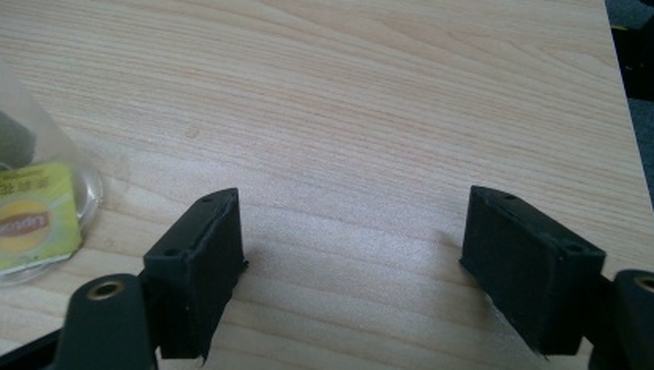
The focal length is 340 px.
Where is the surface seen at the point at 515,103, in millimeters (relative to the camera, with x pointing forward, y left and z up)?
(137, -76, 33)

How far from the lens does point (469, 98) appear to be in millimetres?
139

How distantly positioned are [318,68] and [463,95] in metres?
0.061

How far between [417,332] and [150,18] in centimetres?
17.8

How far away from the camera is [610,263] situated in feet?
0.346

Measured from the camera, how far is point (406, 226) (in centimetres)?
11.1

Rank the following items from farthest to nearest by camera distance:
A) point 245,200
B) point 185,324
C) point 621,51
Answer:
point 621,51, point 245,200, point 185,324

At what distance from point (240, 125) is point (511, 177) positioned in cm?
10.0

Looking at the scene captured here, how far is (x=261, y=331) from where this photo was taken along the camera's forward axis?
9.5 cm

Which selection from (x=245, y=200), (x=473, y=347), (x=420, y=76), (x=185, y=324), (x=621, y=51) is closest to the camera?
(x=185, y=324)

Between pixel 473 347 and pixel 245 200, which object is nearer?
pixel 473 347

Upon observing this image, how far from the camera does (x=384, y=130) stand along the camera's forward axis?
13.0 cm

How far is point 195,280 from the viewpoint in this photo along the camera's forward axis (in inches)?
2.43

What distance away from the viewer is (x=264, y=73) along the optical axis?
0.476 ft

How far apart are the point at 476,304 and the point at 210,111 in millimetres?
115

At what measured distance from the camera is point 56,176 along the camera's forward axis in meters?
0.108

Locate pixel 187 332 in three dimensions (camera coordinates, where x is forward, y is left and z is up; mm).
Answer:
(62, 26, -27)

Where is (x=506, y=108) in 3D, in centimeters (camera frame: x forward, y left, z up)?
(13.6, -7.1, 3.0)

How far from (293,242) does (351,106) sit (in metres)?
0.060

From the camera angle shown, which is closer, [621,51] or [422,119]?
[422,119]

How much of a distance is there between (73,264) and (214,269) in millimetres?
65

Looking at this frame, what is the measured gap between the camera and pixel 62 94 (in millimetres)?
139

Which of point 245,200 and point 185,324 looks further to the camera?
point 245,200
